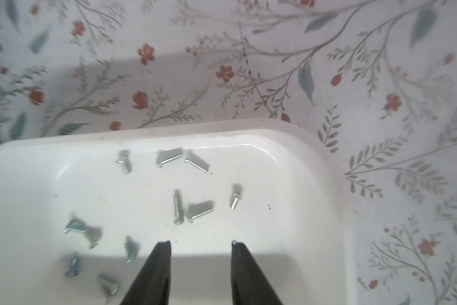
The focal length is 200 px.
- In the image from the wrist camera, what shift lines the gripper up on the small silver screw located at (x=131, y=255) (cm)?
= left 6.6, down 8.8
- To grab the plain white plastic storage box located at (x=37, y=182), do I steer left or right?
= left
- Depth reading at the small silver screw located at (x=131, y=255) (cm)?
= 19.0
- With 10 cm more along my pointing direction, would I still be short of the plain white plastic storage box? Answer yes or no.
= No
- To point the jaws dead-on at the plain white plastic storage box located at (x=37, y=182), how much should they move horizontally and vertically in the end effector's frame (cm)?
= left 14.4, down 2.2
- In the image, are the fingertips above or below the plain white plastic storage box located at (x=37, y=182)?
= Below
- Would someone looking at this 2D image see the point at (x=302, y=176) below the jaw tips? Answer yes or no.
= No
